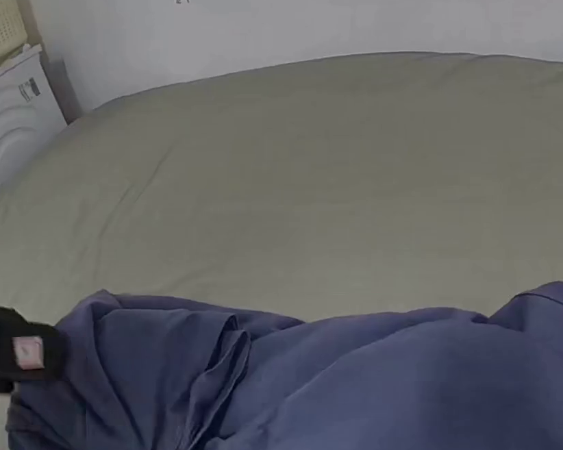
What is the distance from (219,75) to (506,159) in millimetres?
1023

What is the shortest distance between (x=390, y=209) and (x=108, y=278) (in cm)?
28.7

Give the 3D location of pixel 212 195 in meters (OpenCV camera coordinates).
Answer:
(-0.079, -0.035, 0.453)

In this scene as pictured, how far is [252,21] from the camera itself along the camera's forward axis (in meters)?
1.08

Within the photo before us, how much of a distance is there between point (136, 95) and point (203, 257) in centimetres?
113.0

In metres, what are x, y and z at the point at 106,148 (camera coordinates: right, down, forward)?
(-0.383, -0.181, 0.818)

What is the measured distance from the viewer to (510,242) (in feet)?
0.90

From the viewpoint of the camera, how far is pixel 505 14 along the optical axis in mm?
798

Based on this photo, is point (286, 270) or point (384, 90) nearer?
point (286, 270)

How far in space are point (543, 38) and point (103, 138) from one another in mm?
1090

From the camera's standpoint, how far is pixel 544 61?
0.73 metres

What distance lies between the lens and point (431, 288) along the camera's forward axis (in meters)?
0.26

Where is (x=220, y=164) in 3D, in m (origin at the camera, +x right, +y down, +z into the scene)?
(-0.082, -0.082, 0.524)

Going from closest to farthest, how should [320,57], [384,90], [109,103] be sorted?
[384,90], [320,57], [109,103]

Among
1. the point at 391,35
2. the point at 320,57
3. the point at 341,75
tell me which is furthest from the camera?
the point at 320,57

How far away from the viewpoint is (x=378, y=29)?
95.9 centimetres

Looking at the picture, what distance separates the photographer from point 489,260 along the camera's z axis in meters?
0.26

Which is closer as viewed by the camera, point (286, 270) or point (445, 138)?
point (286, 270)

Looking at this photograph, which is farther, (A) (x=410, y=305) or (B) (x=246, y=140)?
(B) (x=246, y=140)

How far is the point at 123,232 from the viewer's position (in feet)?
1.49

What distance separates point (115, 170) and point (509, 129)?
612mm

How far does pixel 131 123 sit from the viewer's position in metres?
0.94

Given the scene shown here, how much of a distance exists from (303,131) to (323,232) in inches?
9.67
